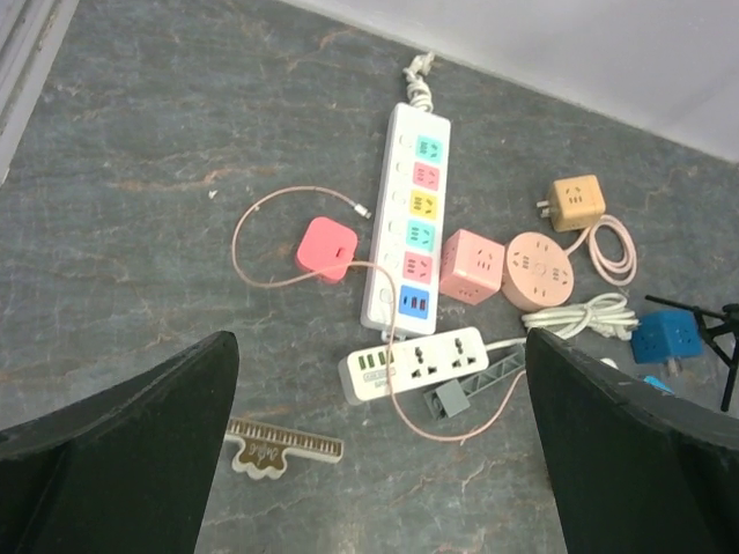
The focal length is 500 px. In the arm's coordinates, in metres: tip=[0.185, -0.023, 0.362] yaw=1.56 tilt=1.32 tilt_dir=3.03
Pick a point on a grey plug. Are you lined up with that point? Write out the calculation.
Grey plug: at (450, 399)
Where the gripper would land if lowered vertically: (247, 445)
Error right in the image ≈ 0.197 m
Error up in the image ≈ 0.049 m
Image right, in the arm's axes = (cos(yaw), sin(yaw)) = (cos(1.56), sin(1.56)) = (0.011, 1.000)
Image up, in the arm's axes = (-sin(yaw), cos(yaw)) = (-1.000, 0.011)
Move = error right × image right + error up × image up = 0.197 × (0.011, 1.000) + 0.049 × (-1.000, 0.011) = (-0.047, 0.198) m
New position = tip + move = (0.185, -0.023) + (-0.047, 0.198) = (0.138, 0.175) m
Length of the move = √((-0.047)² + 0.198²) = 0.204 m
Lined up (within 0.02 m)? 0.204 ≥ 0.02, so no
